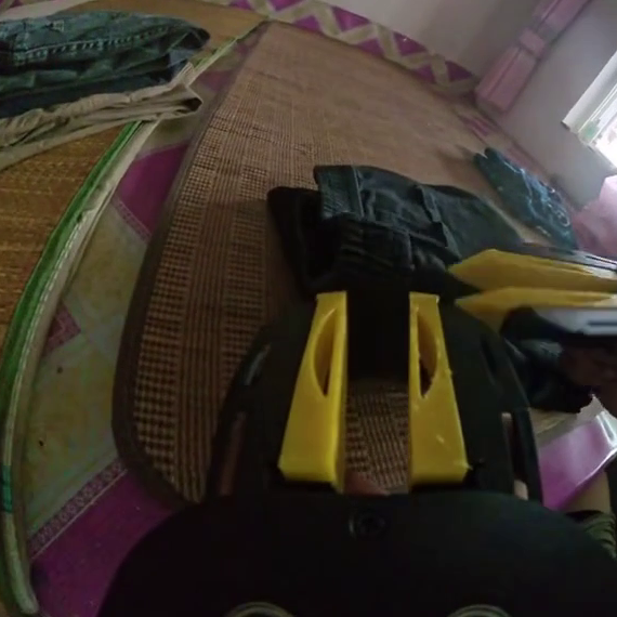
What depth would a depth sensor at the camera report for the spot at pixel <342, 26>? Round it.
135 cm.
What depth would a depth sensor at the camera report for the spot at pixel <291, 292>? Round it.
30 cm.
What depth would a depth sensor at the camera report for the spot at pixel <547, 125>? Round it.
119 cm.
